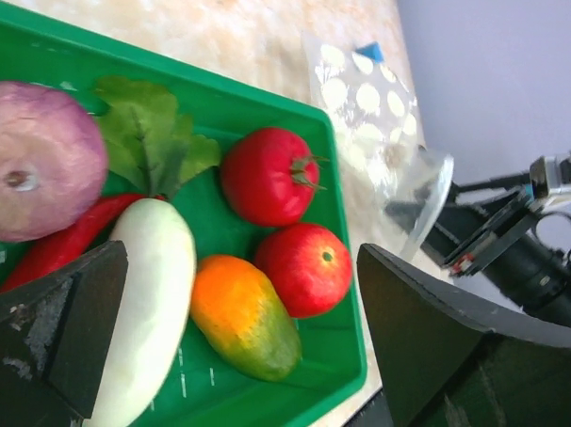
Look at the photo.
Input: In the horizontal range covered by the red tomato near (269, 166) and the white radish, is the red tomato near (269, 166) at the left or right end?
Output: right
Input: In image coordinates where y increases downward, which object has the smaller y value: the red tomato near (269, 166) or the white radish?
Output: the red tomato
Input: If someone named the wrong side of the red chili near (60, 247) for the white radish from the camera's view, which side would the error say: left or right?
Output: left
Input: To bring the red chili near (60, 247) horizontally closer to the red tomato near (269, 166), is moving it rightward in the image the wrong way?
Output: no
